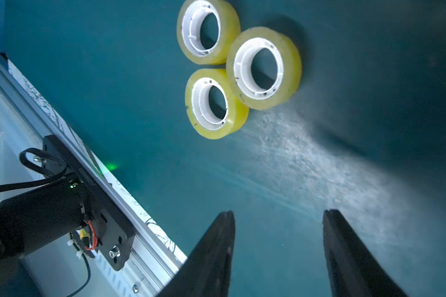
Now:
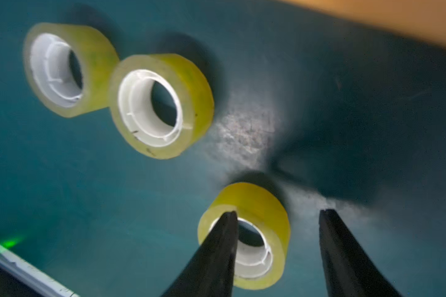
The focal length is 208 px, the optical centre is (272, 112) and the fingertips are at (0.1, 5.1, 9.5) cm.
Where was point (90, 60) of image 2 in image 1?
[225, 24]
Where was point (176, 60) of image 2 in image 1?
[284, 35]
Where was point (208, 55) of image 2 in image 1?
[306, 37]
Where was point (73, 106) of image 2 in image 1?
[204, 56]
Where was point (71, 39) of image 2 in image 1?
[217, 5]
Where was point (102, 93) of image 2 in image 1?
[226, 50]
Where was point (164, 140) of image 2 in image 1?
[255, 95]
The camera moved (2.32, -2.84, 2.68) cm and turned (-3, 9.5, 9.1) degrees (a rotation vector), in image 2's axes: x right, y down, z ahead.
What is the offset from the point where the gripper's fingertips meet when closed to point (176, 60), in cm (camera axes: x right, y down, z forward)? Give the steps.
Match in image 1: (284, 35)
Lens distortion: small
Corrected for the turn = (284, 35) rotated by (3, -9.5, -9.1) degrees = (236, 23)
Shift in x = 236 − 176 = 60 px
Pixels from centre = 236 − 272 = -36 px
Depth = (focal length × move right − pixels from centre × move ahead) ÷ shift = (208 × 2.32 − (-36) × 2.68) ÷ 60 = (482.56 − (-96.48)) ÷ 60 = 579.04 ÷ 60 = 9.7 cm
Right of the camera = (x − centre x) × depth ÷ focal length = (176 − 272) × 9.7 ÷ 208 = -4.5 cm
Down from the camera = (y − centre y) × depth ÷ focal length = (60 − 112) × 9.7 ÷ 208 = -2.4 cm
From the fingertips = (right, down, depth) − fingertips = (-4.5, -2.4, 9.7) − (0.1, 5.1, 9.5) = (-4.6, -7.5, 0.2) cm
Between the fingers? no
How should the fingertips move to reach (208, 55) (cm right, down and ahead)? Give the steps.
Match in image 1: (306, 37)
Lens distortion: small
Corrected for the turn = (306, 37) rotated by (3, -9.5, -9.1) degrees = (258, 23)
Shift in x = 258 − 208 = 50 px
Pixels from centre = 258 − 272 = -14 px
Depth = (focal length × move right − pixels from centre × move ahead) ÷ shift = (208 × 2.32 − (-14) × 2.68) ÷ 50 = (482.56 − (-37.52)) ÷ 50 = 520.08 ÷ 50 = 10.4 cm
Right of the camera ≈ -3.2 cm
Down from the camera ≈ -2.7 cm
From the fingertips = (right, down, depth) − fingertips = (-3.2, -2.7, 10.4) − (0.1, 5.1, 9.5) = (-3.3, -7.8, 0.9) cm
Between the fingers? no
